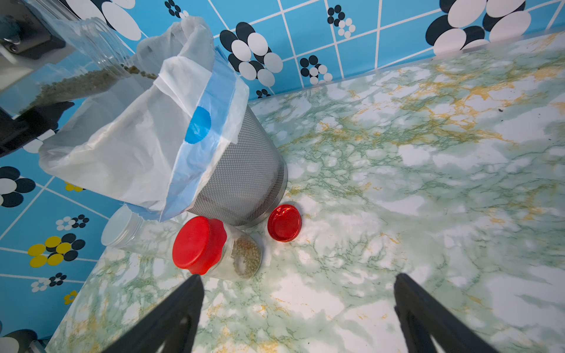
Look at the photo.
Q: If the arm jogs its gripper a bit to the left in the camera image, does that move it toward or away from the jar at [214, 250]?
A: toward
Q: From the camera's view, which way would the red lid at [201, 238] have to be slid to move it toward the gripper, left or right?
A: right
